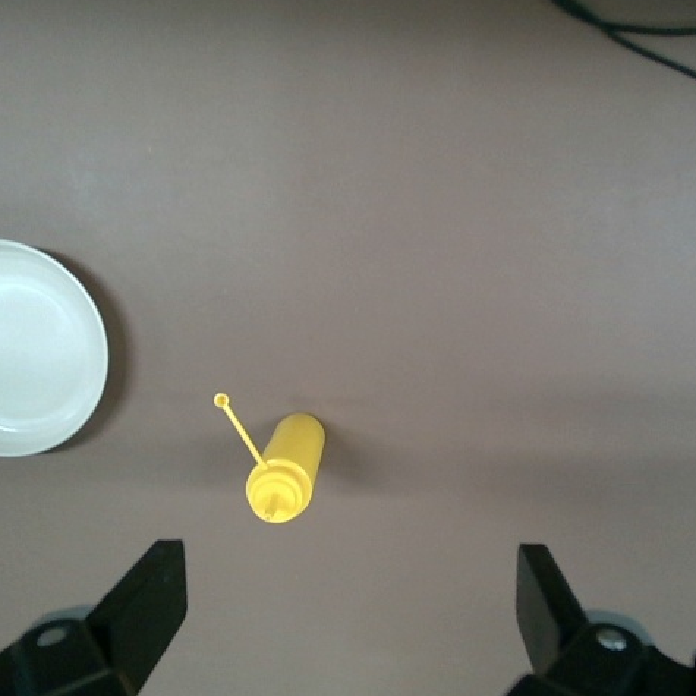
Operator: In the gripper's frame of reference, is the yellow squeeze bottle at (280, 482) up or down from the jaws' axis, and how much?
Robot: down by 61 mm
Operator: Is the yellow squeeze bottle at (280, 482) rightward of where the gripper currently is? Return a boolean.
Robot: false
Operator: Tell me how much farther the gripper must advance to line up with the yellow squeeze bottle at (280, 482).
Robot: 231 mm
